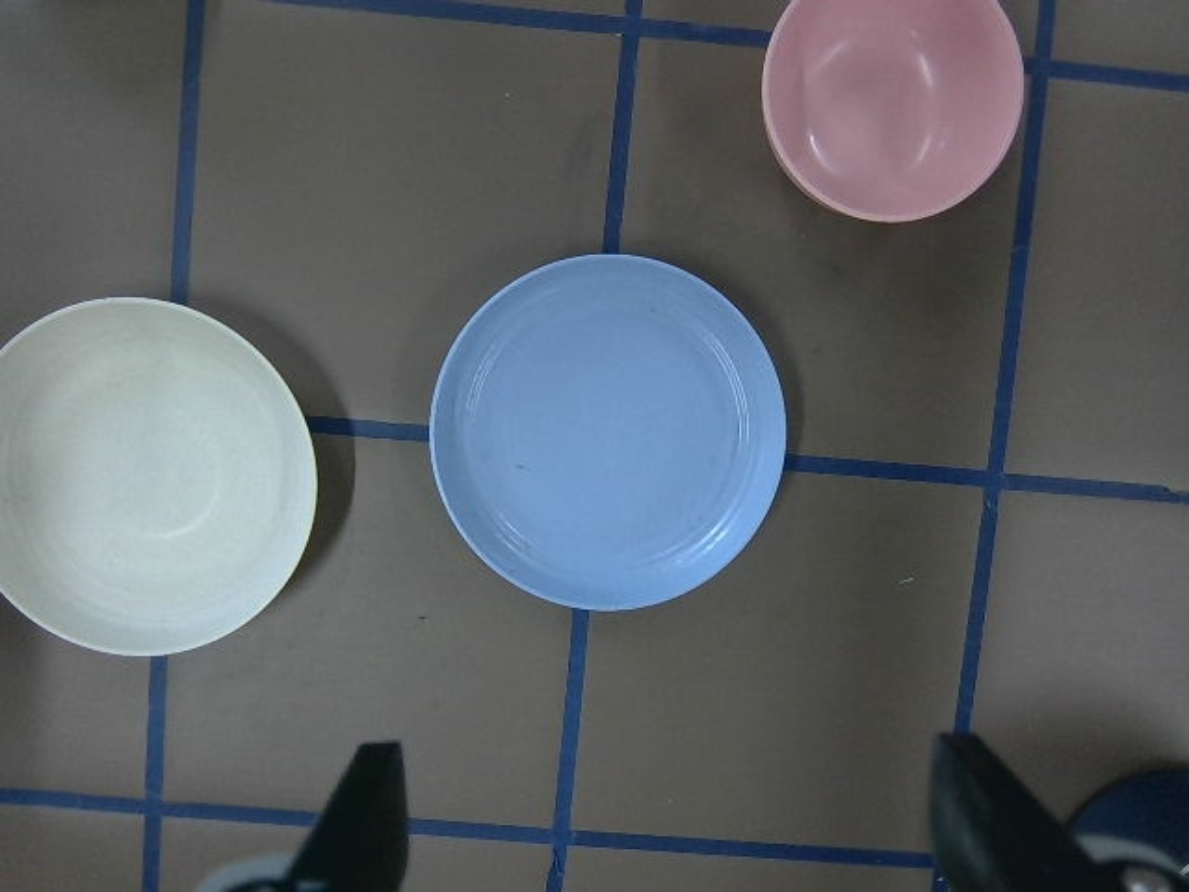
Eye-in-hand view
Query: I'm wondering whether the blue plate @ 608,413 is less wide than 10 cm. Answer yes or no.
Result: No.
Query: Let me know the depth of the pink plate @ 894,97. (in cm) Reply in plain English.
Result: That's 48.8 cm.
